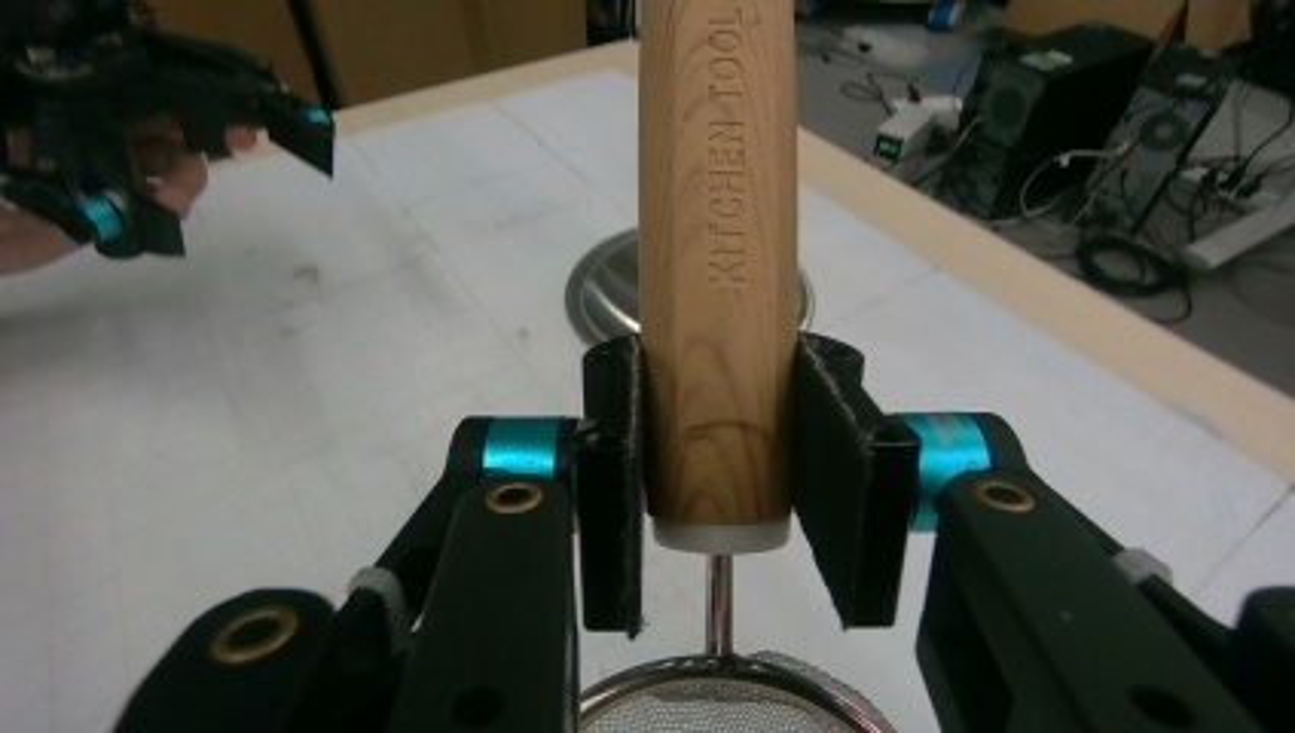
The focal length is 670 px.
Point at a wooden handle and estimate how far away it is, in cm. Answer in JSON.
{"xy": [716, 83], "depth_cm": 9.5}
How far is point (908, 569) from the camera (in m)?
0.270
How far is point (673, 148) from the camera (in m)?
0.095
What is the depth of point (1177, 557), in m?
0.274
